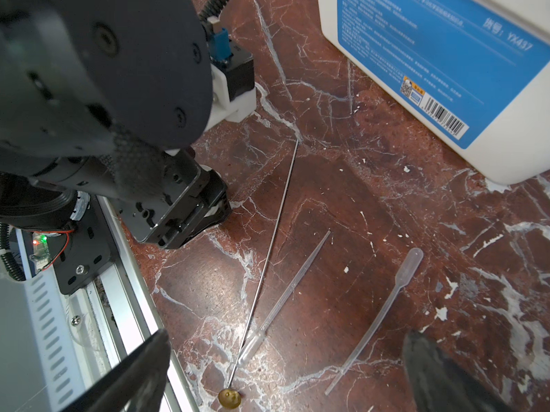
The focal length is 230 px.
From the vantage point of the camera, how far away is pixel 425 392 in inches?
3.09

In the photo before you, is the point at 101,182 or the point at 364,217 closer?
the point at 101,182

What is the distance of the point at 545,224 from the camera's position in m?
0.192

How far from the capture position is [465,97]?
0.174 meters

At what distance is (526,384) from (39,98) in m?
0.310

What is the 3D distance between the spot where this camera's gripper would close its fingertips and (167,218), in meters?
0.113

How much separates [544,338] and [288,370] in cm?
20.4

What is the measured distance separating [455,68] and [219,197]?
0.201 m

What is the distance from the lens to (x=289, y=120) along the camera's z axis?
281 millimetres

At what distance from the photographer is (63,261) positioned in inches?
11.06

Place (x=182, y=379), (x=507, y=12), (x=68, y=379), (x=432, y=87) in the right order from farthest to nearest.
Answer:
(x=68, y=379) > (x=182, y=379) > (x=432, y=87) > (x=507, y=12)

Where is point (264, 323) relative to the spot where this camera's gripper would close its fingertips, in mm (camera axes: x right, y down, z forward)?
(-13, 53, 127)

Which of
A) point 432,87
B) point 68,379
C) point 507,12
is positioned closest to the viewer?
point 507,12

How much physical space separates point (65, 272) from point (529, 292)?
0.458 metres

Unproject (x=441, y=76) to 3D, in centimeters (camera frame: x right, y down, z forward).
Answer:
(13.4, -9.8, 18.1)

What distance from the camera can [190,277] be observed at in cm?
25.1

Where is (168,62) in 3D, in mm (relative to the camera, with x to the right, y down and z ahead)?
(-35, -45, 79)

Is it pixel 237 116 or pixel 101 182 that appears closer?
pixel 101 182

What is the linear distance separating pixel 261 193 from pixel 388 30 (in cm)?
18.5

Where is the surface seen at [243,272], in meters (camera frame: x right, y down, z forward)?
(-0.032, 0.064, 0.240)

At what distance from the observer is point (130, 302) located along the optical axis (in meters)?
0.258

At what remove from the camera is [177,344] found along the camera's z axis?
0.766 feet

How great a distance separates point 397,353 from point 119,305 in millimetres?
281

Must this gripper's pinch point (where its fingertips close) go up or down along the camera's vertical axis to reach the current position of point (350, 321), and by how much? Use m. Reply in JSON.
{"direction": "down", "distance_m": 0.046}

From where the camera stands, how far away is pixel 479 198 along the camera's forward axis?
0.210m

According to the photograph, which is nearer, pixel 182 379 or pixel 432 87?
pixel 432 87

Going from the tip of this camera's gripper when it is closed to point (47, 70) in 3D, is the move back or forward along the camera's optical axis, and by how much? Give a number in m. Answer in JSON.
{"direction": "back", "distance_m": 0.037}
